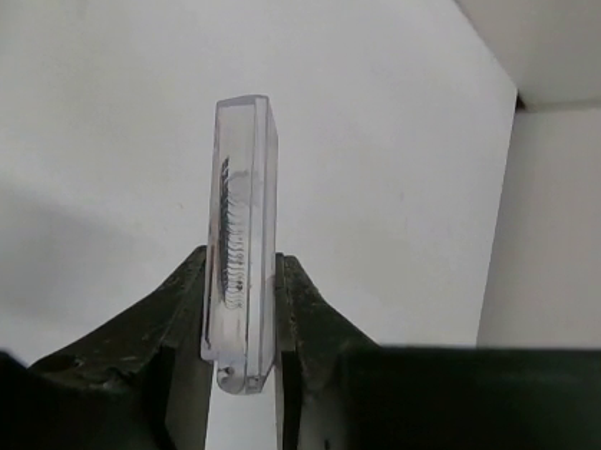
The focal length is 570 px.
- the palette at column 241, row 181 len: 2.7 inches
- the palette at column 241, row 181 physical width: 0.6 inches
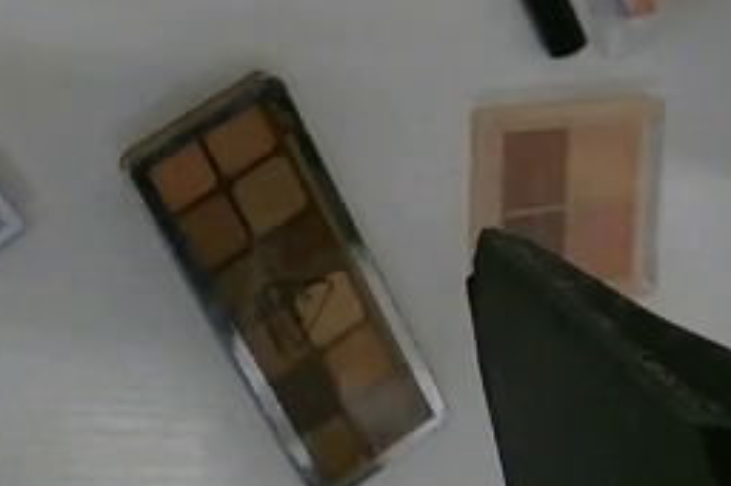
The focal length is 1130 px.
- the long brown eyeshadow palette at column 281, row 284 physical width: 2.0 inches
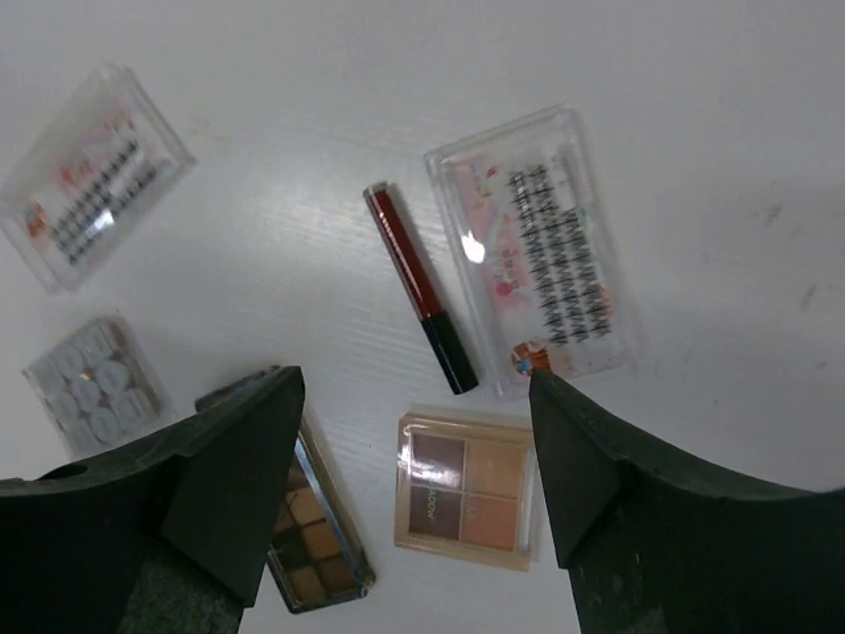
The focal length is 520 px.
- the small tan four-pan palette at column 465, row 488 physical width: 2.6 inches
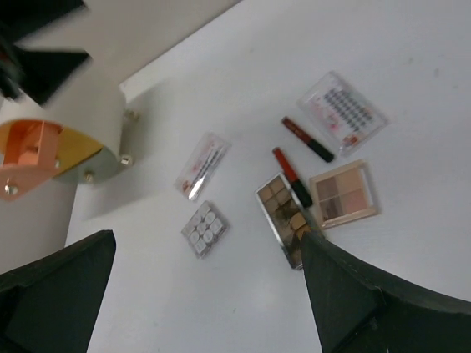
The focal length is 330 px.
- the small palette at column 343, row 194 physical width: 2.6 inches
